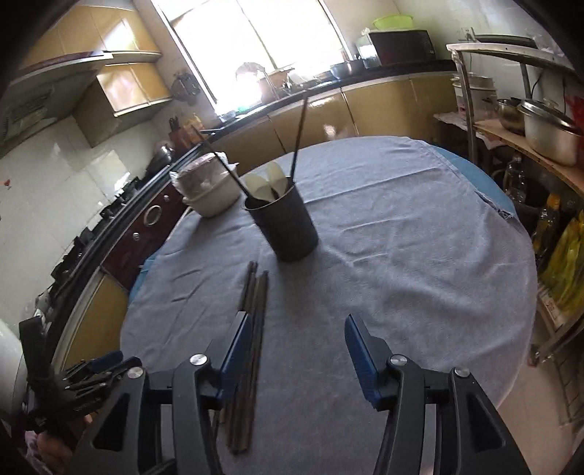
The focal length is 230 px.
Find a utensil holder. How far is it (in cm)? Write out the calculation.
Pixel: (284, 223)
Edges: (263, 234), (307, 210)
Apparent size = sqrt((307 - 263)^2 + (234 - 210)^2) = 50 px
Actual size: about 6.9 cm
Depth = focal length * actual size / apparent size = 230 * 6.9 / 50 = 31.7 cm
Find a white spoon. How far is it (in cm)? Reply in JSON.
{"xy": [276, 178], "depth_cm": 31.0}
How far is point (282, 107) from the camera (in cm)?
101.8
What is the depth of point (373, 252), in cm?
28.6
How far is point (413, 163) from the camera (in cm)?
39.4
